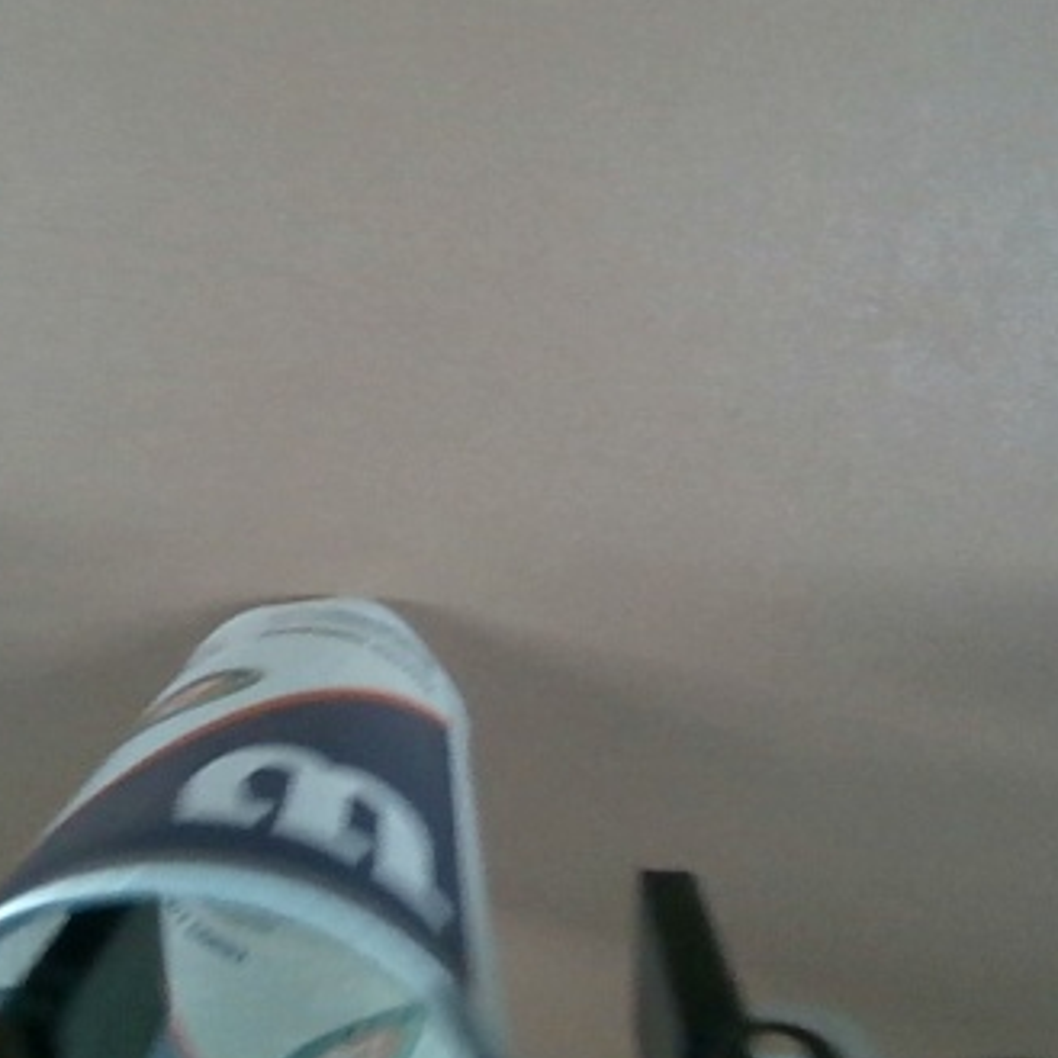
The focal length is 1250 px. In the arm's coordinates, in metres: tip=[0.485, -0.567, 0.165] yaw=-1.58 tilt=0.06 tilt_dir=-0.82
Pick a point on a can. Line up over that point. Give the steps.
Can: at (294, 795)
Where the gripper would land: (411, 702)
Error right in the image ≈ -0.012 m
Error up in the image ≈ 0.025 m (as if seen from straight overhead; perspective puts the point's pixel below the landing spot)
Image right, in the arm's axes = (cos(yaw), sin(yaw)) = (cos(-1.58), sin(-1.58)) = (-0.009, -1.000)
Image up, in the arm's axes = (-sin(yaw), cos(yaw)) = (1.000, -0.009)
Move = error right × image right + error up × image up = -0.012 × (-0.009, -1.000) + 0.025 × (1.000, -0.009) = (0.025, 0.012) m
Target = tip + move = (0.485, -0.567) + (0.025, 0.012) = (0.510, -0.555) m
Length of the move = √(0.025² + 0.012²) = 0.028 m
Already lined up (within 0.02 m)? 0.028 ≥ 0.02, so no
